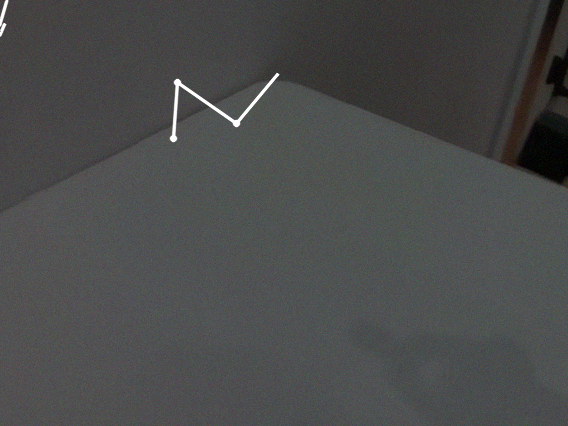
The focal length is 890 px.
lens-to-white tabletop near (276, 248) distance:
51.6 cm.
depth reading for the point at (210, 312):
46.2 cm.
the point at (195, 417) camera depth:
39.9 cm.
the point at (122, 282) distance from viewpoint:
47.2 cm.
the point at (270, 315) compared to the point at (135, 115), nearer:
The point at (270, 315).
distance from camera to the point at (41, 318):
44.1 cm.
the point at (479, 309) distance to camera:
49.3 cm.
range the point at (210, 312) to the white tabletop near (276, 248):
7.1 cm.
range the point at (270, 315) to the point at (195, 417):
8.3 cm.
